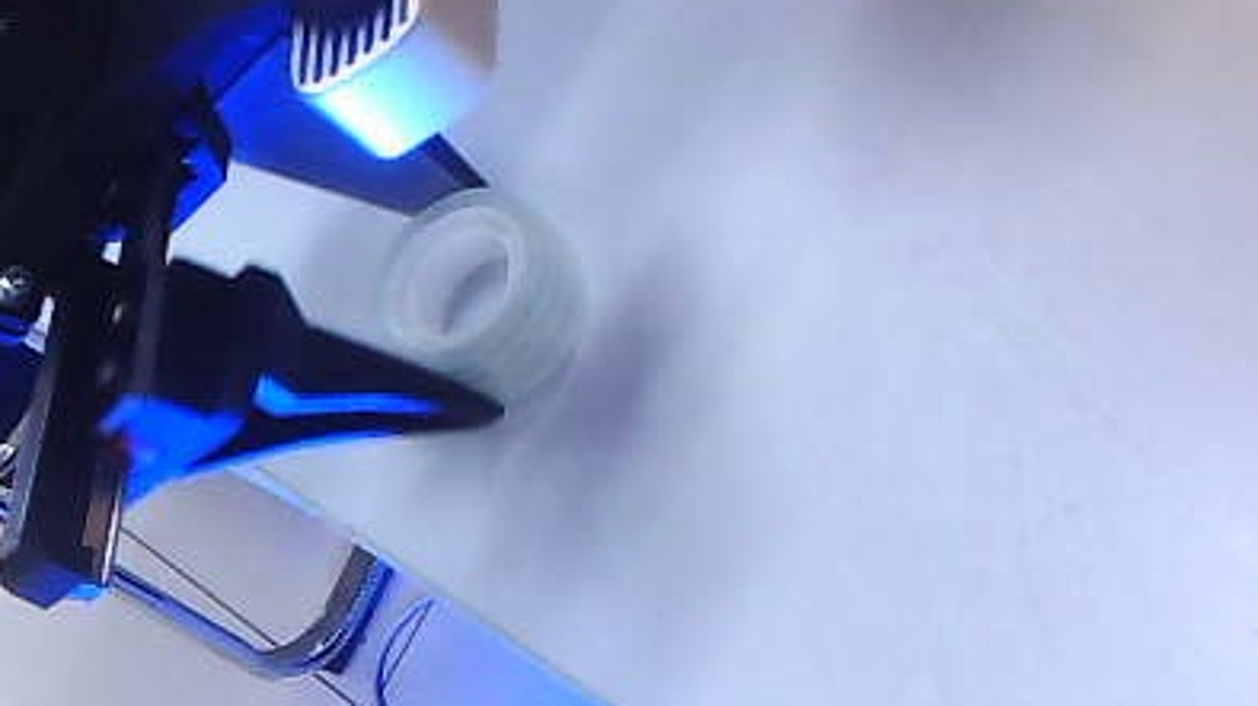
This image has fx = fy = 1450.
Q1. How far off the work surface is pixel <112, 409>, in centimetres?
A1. About 10 cm

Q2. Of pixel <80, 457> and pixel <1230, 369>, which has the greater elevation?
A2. Pixel <80, 457>

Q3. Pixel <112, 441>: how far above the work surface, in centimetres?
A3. About 9 cm

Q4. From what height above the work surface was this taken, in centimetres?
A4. About 24 cm

